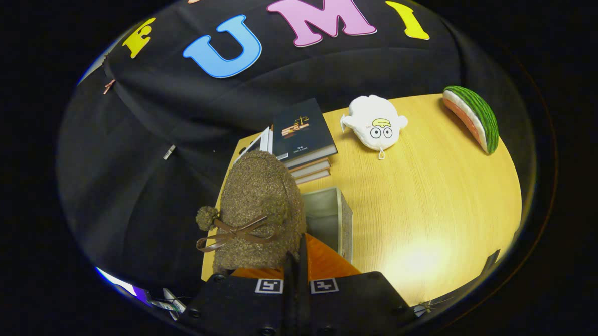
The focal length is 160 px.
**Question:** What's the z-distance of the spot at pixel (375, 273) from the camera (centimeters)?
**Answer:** 6.2 cm

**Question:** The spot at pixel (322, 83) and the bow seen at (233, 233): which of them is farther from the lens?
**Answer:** the spot at pixel (322, 83)

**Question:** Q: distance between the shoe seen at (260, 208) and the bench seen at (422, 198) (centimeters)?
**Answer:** 37.9 cm

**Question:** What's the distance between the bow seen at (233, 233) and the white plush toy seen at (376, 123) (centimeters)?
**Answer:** 42.0 cm

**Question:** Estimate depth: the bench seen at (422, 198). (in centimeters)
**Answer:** 30.6 cm

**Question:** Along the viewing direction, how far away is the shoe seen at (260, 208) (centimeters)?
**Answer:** 12.1 cm

